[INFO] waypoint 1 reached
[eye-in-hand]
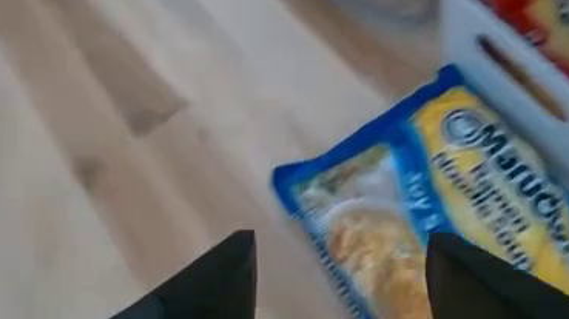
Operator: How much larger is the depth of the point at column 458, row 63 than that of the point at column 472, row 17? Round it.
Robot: Roughly 4cm.
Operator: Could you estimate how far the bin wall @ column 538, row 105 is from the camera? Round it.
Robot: Roughly 23cm.
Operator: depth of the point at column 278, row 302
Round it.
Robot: Roughly 26cm.
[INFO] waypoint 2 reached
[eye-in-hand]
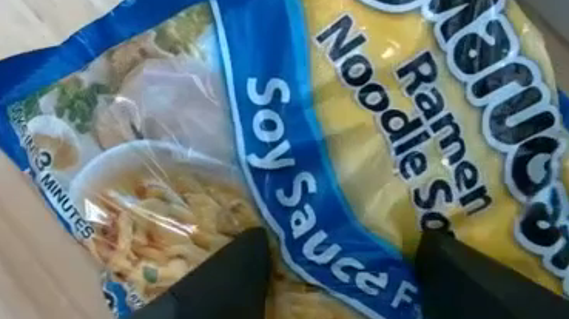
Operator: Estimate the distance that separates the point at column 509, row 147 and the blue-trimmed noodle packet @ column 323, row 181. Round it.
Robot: Roughly 3cm.
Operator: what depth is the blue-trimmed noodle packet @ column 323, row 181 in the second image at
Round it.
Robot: Roughly 9cm.
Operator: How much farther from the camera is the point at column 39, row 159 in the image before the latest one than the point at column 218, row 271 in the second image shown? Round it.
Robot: 24cm.
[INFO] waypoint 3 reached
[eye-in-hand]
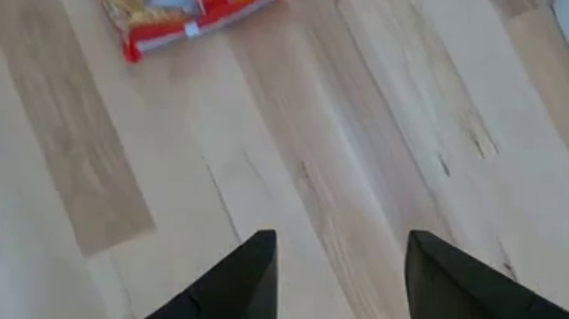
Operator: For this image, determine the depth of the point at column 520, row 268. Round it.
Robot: Roughly 31cm.
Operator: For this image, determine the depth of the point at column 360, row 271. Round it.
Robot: Roughly 31cm.
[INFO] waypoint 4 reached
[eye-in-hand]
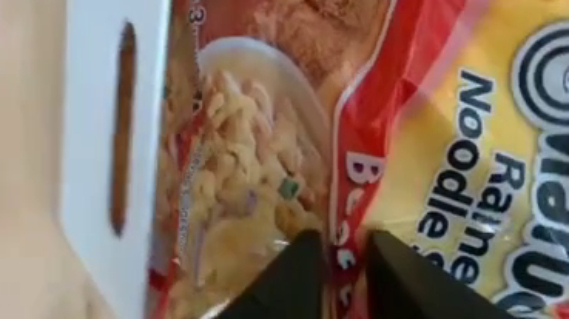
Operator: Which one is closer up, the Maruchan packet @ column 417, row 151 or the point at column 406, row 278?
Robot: The point at column 406, row 278.
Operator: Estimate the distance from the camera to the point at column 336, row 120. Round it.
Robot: Roughly 10cm.
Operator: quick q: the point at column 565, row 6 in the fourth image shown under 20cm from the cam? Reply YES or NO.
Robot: YES.
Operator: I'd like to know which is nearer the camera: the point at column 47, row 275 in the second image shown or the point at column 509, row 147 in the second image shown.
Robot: The point at column 509, row 147 in the second image shown.
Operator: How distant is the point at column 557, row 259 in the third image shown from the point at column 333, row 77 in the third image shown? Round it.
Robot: Roughly 19cm.
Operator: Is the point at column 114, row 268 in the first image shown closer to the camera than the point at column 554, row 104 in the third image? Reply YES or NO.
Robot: YES.
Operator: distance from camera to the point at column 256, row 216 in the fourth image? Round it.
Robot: Roughly 11cm.
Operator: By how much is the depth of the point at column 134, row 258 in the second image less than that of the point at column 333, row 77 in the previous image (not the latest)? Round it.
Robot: 23cm.
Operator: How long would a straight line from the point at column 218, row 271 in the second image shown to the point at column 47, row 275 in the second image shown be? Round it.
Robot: Roughly 6cm.
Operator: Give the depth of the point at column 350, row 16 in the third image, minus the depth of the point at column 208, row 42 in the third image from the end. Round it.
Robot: 25cm.
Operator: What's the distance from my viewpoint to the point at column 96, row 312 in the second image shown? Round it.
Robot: Roughly 12cm.
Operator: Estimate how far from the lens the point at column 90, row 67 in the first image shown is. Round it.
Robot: Roughly 35cm.
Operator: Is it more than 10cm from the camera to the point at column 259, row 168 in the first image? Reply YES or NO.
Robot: YES.
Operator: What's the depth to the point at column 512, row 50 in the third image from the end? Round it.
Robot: Roughly 8cm.
